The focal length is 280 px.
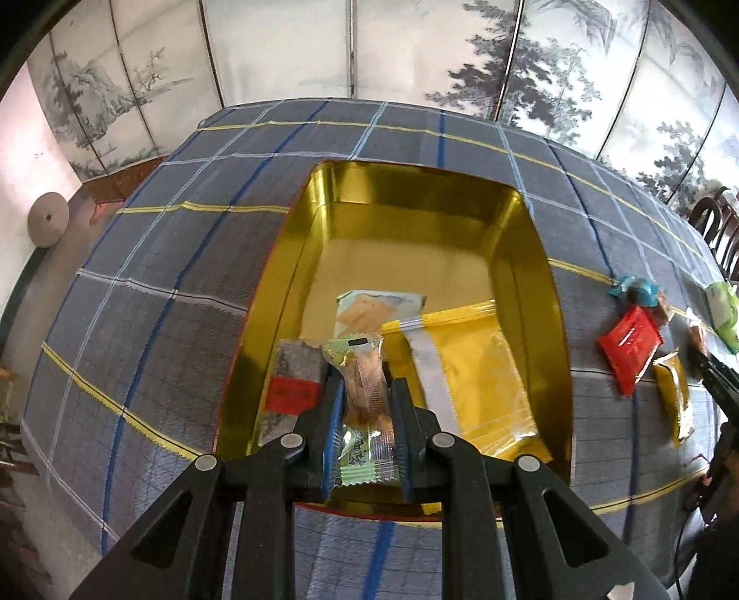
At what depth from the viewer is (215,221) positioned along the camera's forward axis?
24.3 centimetres

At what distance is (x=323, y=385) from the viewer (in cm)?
13.5

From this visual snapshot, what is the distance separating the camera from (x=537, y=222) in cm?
25.3

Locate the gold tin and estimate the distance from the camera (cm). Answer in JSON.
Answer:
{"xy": [296, 258], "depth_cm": 20.3}

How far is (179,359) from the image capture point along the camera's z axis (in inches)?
6.81

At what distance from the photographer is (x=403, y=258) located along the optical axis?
0.219 metres

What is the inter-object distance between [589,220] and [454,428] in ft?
1.085

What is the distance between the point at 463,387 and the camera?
5.00 inches

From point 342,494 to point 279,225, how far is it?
0.707 feet

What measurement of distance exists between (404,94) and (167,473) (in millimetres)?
1053

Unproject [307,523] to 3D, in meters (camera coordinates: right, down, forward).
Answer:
(-0.035, 0.120, 0.128)

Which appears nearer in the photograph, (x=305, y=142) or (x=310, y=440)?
(x=310, y=440)

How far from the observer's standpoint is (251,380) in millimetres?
143

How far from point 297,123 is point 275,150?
0.306 ft

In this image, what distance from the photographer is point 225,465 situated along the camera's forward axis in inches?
2.59

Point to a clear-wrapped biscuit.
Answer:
[367, 393]

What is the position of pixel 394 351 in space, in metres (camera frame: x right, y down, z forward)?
(0.013, 0.019, 0.143)

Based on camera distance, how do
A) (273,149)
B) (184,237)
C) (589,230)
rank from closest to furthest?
(184,237), (589,230), (273,149)

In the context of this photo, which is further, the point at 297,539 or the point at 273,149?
the point at 273,149
